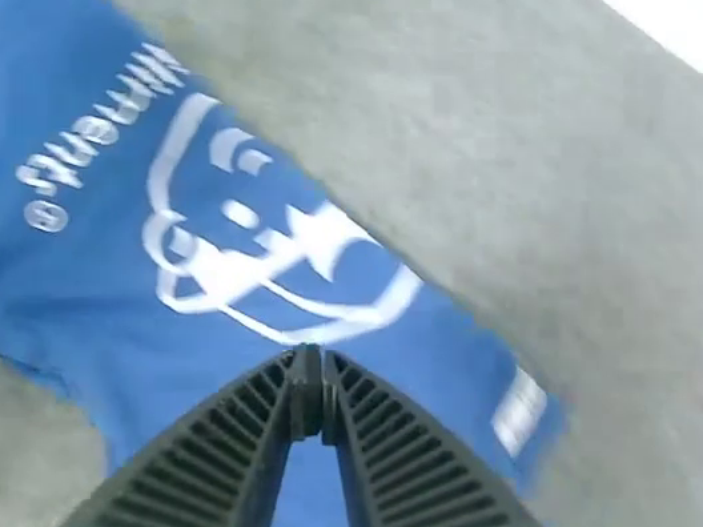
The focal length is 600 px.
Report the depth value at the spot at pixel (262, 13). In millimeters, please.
300 millimeters

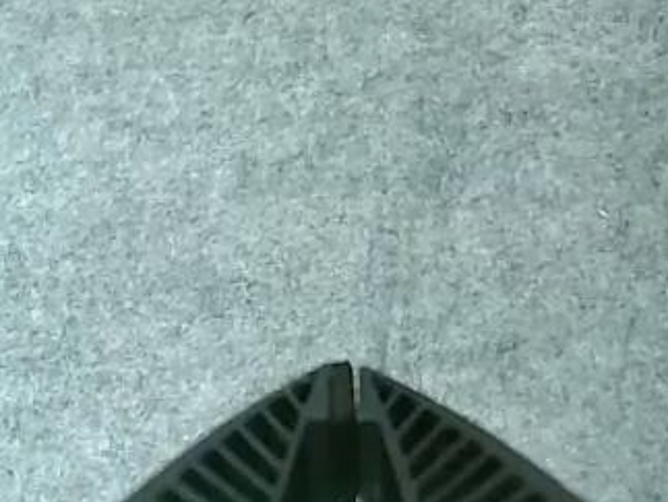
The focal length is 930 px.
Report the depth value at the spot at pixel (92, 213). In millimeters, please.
369 millimeters

